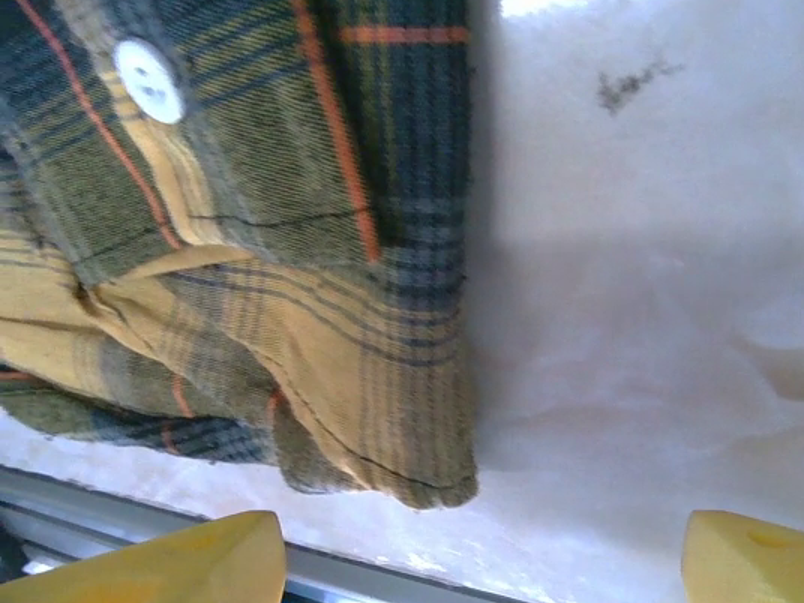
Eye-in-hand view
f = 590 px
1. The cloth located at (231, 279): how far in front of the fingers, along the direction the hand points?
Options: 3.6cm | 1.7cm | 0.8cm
3.6cm
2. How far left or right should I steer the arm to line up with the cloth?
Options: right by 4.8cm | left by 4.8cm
left by 4.8cm
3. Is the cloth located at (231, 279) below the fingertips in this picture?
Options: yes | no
no
